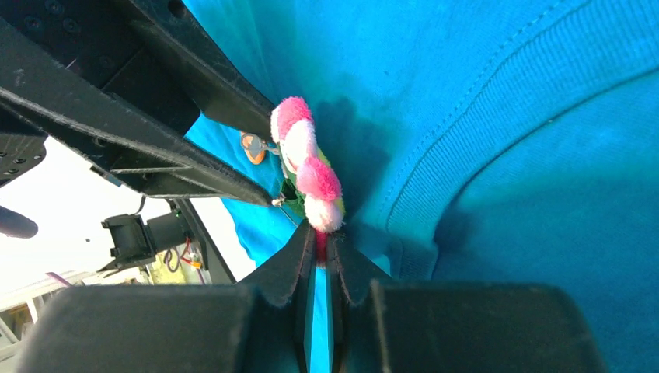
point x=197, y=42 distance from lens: 14.7 centimetres
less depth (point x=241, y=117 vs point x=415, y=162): point x=415, y=162
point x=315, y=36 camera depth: 14.1 centimetres
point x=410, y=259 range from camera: 12.3 centimetres
